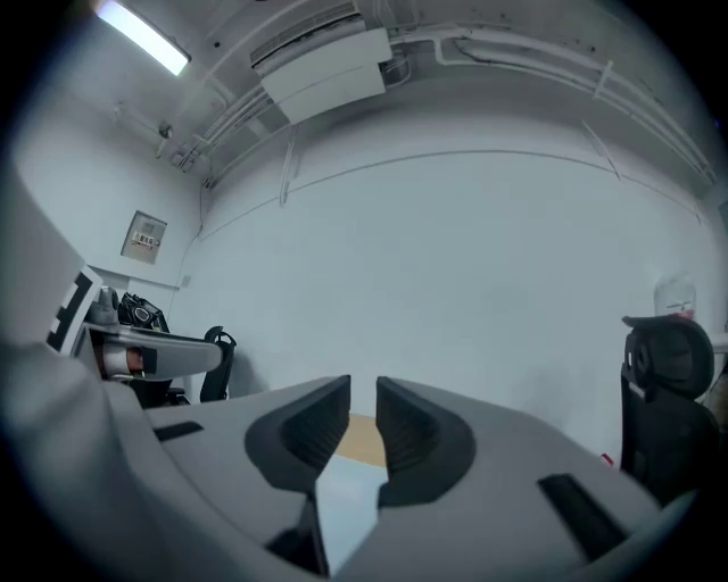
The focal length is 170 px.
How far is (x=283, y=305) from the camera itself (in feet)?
3.150

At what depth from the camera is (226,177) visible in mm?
1797

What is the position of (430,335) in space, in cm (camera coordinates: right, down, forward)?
(26.5, 18.7, 67.1)

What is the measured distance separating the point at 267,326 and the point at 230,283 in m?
0.645

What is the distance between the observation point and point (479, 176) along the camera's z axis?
0.733 m

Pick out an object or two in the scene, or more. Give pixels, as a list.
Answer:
- sheet [348, 496]

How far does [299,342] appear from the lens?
872mm

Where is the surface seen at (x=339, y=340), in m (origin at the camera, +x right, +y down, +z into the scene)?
(-0.127, 0.239, 0.799)

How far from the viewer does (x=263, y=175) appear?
4.631ft

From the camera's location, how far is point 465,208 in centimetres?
72.9

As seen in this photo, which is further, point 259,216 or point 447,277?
point 259,216

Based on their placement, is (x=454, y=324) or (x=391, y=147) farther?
(x=391, y=147)

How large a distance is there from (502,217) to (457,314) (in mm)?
525

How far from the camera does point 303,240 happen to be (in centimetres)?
101.7

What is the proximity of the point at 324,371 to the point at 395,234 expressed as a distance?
760 mm

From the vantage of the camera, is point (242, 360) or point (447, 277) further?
point (242, 360)

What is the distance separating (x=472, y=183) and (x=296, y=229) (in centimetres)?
109.1

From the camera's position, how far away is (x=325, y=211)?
1006 mm
